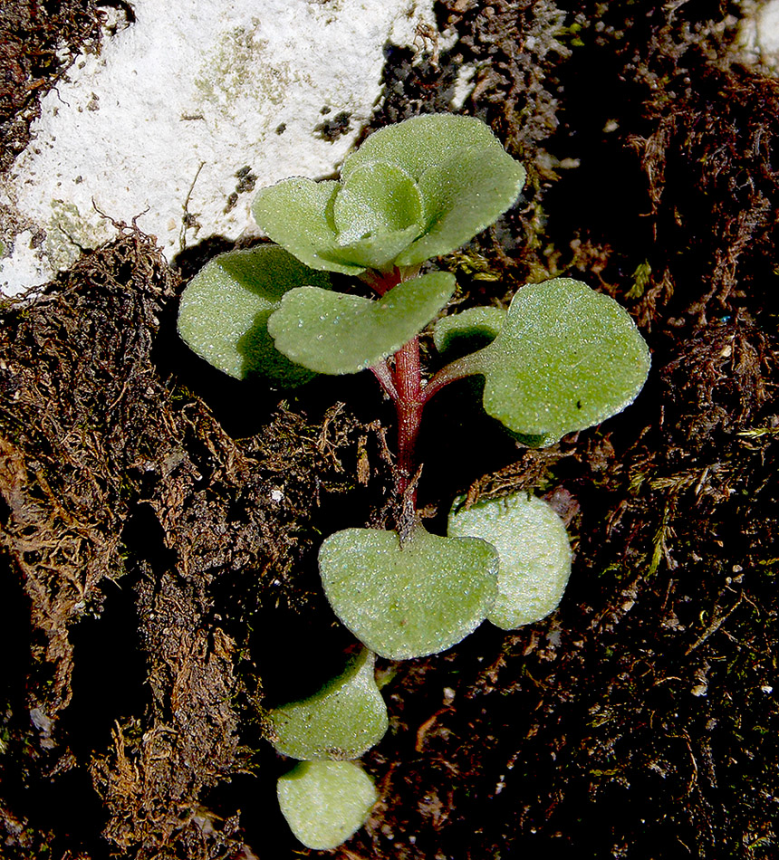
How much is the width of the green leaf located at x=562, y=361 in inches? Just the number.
0.4

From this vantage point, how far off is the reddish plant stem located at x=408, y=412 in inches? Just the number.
3.1

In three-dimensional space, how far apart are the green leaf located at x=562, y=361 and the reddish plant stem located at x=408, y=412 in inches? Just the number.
0.5

